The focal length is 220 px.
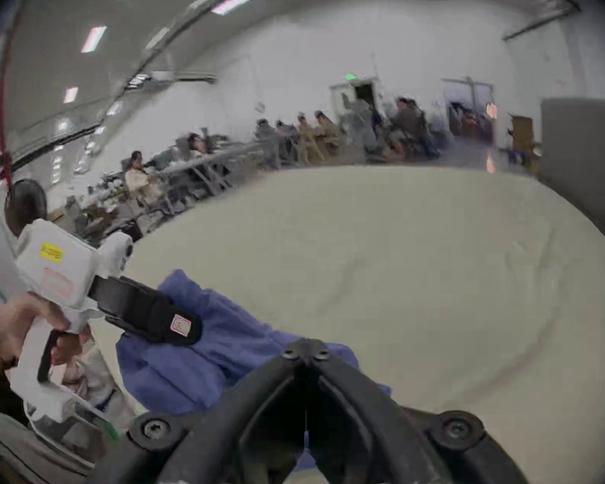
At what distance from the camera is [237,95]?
6887 millimetres

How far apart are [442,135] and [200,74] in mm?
8731

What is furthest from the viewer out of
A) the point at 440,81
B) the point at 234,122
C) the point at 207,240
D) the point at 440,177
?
the point at 234,122

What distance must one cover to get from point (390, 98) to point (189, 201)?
623.8 centimetres

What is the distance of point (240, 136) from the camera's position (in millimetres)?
7813

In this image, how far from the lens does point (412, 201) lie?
692 millimetres

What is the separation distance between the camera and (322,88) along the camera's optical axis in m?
5.818

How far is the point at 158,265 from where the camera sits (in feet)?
2.012

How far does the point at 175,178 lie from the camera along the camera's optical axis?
7.341 ft

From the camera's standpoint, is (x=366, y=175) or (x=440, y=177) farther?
(x=366, y=175)

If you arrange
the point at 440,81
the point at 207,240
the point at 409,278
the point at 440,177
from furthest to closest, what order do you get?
the point at 440,81 → the point at 440,177 → the point at 207,240 → the point at 409,278

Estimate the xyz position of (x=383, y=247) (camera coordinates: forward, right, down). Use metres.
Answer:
(0.482, 0.188, 0.013)

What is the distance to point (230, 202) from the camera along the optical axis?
108.7 cm

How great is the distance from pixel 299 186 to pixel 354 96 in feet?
21.054

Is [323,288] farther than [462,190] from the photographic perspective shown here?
No

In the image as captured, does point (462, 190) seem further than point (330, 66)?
No

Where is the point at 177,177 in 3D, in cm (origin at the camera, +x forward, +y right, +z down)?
(223.9, -148.5, -77.6)

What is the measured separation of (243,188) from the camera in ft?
4.377

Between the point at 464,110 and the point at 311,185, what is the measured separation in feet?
22.977

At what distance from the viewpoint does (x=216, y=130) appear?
8.028 meters

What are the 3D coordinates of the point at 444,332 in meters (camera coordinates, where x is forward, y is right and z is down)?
(0.259, 0.210, 0.133)

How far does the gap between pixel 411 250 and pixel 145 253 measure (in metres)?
0.920

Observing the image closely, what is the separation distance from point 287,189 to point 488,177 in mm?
1112
